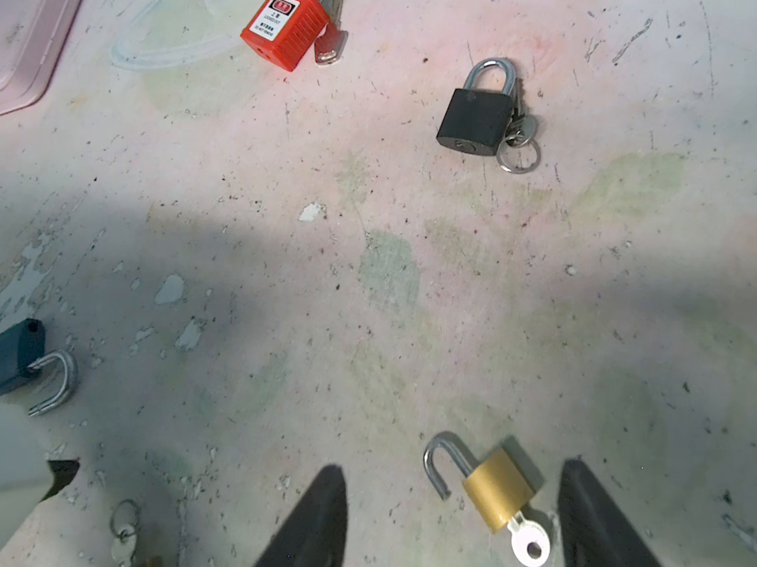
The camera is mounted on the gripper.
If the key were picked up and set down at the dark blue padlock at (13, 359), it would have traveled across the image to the left.
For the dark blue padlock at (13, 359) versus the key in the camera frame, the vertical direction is up.
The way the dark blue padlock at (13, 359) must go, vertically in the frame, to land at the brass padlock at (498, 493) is down.
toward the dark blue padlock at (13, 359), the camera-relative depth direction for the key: farther
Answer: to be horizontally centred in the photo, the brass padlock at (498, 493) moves left.
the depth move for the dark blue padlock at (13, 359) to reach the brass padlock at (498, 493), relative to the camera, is closer
